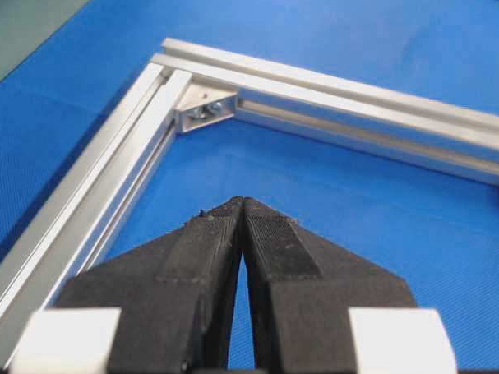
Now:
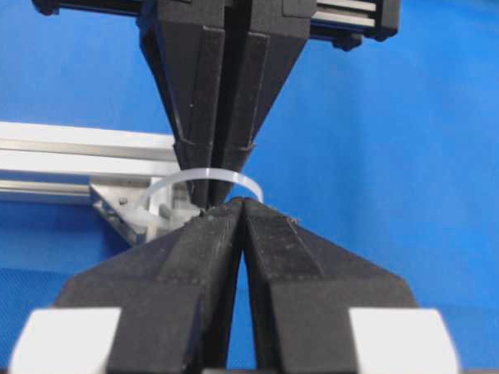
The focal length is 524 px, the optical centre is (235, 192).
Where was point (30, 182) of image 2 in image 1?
[471, 158]
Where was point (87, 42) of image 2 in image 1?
[485, 60]
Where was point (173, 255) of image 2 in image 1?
on the gripper
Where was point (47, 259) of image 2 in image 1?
[484, 224]
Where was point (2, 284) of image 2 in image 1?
[451, 234]
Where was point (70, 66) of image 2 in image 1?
[474, 78]
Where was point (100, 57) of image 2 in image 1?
out of view
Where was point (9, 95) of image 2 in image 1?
[429, 92]
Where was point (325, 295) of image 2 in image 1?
on the gripper
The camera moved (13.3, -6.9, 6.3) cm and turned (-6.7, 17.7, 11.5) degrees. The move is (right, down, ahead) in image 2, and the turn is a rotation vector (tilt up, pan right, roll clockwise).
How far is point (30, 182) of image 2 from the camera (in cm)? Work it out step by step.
Same point in image 1: (471, 158)
Lens distortion: small
Corrected for the turn = (471, 158) rotated by (6.7, -17.7, -11.5) degrees = (282, 73)
Shift in x = 282 - 30 = 252 px
Pixels from centre = 282 - 235 = 47 px
Depth = (focal length * move right - pixels from centre * move ahead) / shift = (524 * 13.3 - 47 * 6.3) / 252 = (6969.2 - 296.1) / 252 = 6673.1 / 252 = 26.5 cm
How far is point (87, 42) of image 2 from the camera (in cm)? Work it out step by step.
Same point in image 1: (485, 60)
Lens distortion: small
Corrected for the turn = (485, 60) rotated by (6.7, -17.7, -11.5) degrees = (279, -23)
Shift in x = 279 - 87 = 192 px
Pixels from centre = 279 - 235 = 44 px
Depth = (focal length * move right - pixels from centre * move ahead) / shift = (524 * 13.3 - 44 * 6.3) / 192 = (6969.2 - 277.2) / 192 = 6692 / 192 = 34.9 cm
